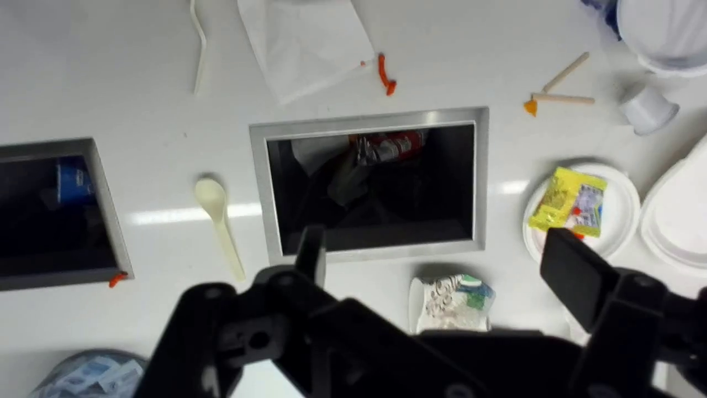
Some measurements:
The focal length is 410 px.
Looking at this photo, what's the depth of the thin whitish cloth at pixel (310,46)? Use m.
The thin whitish cloth at pixel (310,46) sits about 0.456 meters away.
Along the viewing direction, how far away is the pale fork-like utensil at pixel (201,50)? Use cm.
Its depth is about 45.2 centimeters.
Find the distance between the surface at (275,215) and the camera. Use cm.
51.7 centimeters, roughly.
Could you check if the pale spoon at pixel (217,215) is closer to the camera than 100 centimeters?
yep
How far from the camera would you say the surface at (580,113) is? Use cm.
I'd estimate 49.4 centimeters.
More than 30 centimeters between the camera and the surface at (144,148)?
yep
